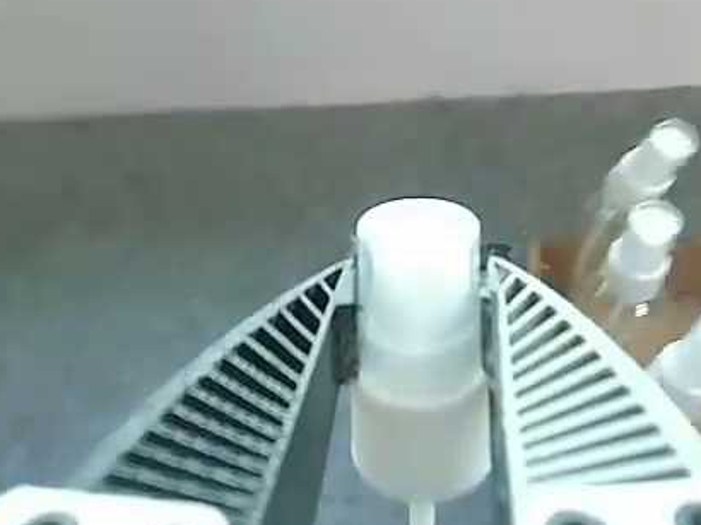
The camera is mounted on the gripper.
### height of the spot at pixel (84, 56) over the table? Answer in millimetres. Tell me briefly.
Its height is 53 millimeters.

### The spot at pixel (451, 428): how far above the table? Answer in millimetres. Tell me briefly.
It's 248 millimeters up.

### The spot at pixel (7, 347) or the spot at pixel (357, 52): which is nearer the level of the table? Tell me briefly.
The spot at pixel (7, 347) is lower.

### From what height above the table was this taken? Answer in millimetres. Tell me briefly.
It's 371 millimeters up.

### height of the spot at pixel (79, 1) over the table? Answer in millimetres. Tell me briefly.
Its height is 98 millimeters.

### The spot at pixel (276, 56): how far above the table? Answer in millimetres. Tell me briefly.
Its height is 45 millimeters.

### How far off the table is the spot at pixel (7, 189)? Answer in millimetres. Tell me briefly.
It's 0 millimeters up.

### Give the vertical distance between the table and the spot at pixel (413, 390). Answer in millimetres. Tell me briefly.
Its height is 256 millimeters.

